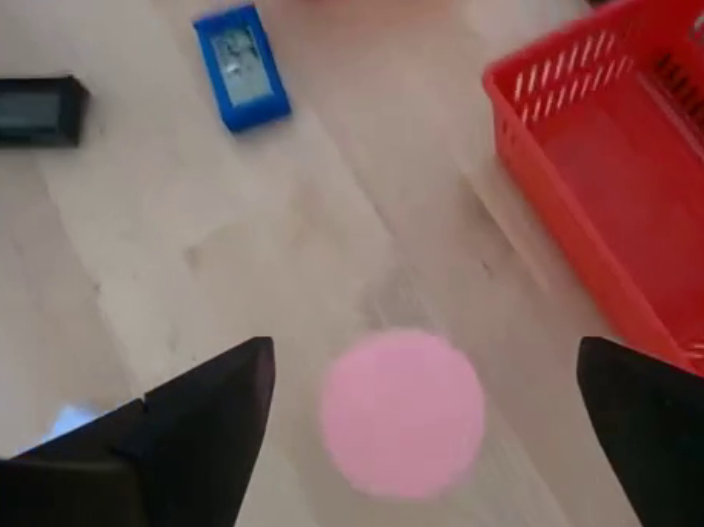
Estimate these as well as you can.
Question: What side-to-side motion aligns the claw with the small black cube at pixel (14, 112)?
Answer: Should be 19.1 cm to the left.

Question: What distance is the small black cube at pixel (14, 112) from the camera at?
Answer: About 24.5 cm.

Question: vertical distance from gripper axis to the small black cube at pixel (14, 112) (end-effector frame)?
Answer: A correction of 4.3 cm up.

